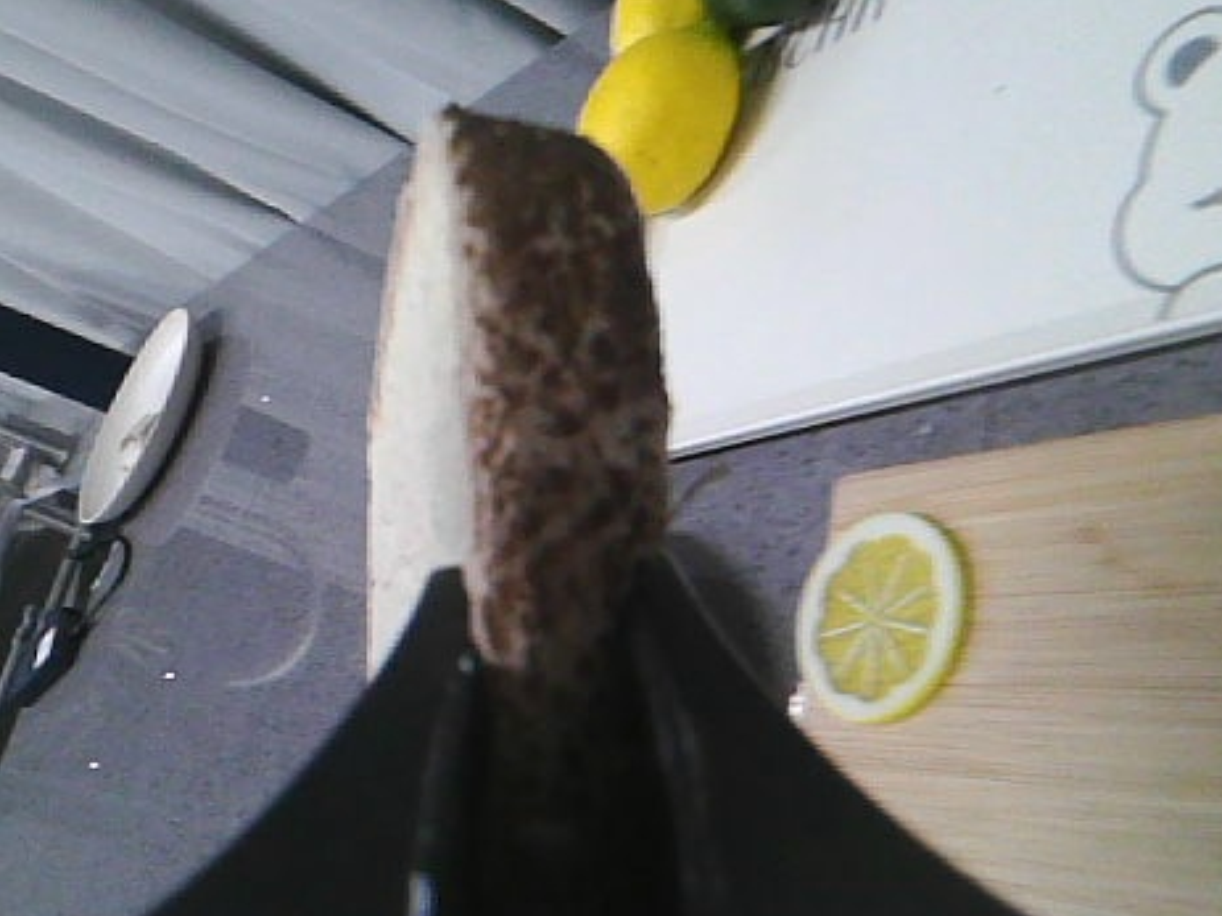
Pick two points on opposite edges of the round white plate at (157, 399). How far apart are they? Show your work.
Real span ≈ 20.5 cm
Edges: (92, 524), (192, 323)
Span in pixels = sqrt((192 - 92)^2 + (524 - 323)^2) = 225 px
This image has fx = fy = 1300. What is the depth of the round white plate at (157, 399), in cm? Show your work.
Depth = focal length * real span / span in pixels = 1300 * 20.5 / 225 = 118.4 cm
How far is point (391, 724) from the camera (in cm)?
8.4
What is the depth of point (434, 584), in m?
0.105
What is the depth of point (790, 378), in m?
0.459
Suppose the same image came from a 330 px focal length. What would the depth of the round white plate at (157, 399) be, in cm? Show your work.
Depth = focal length * real span / span in pixels = 330 * 20.5 / 225 = 30.1 cm
